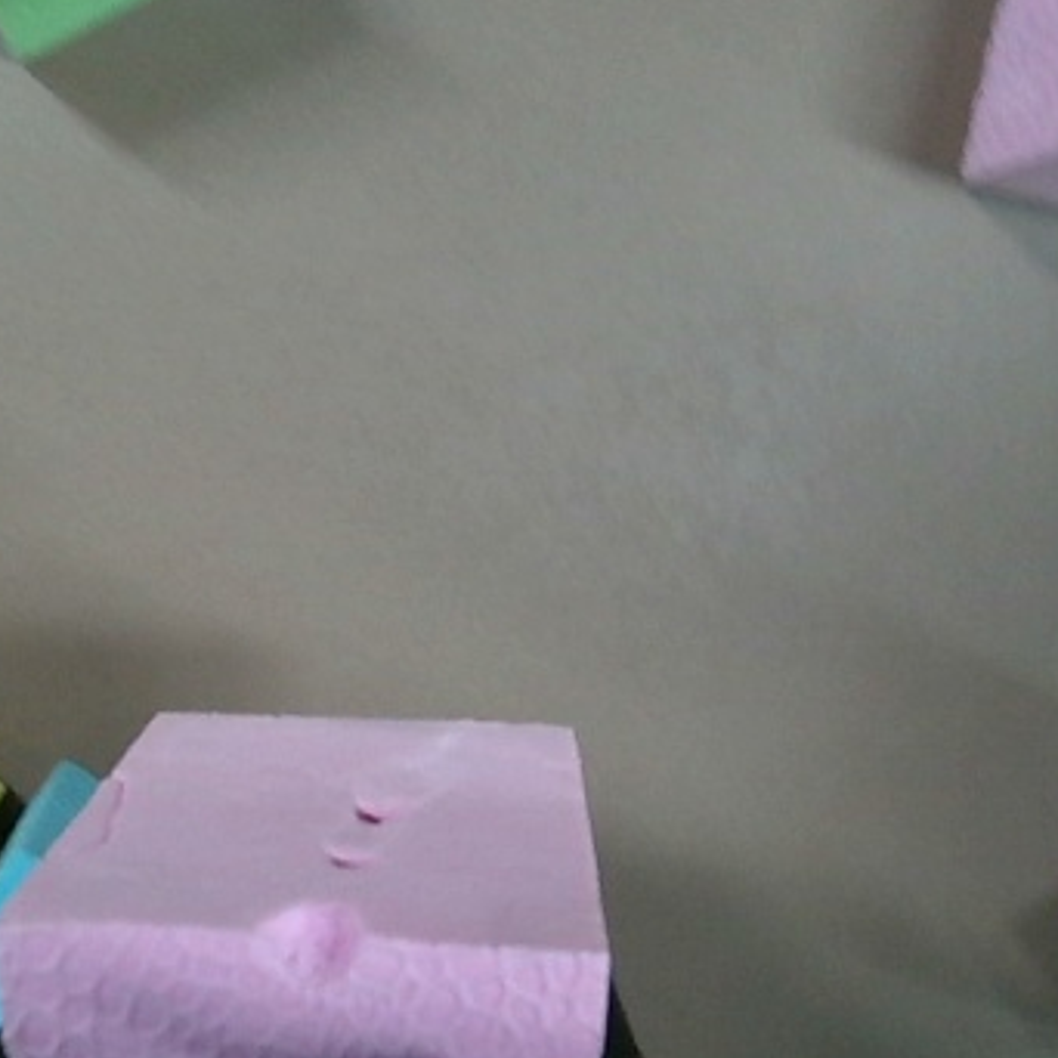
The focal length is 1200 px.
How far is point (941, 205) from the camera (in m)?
0.277
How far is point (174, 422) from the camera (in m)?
0.259
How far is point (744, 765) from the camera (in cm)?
28.9
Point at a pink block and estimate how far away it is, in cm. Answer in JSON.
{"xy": [307, 966], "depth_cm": 11.4}
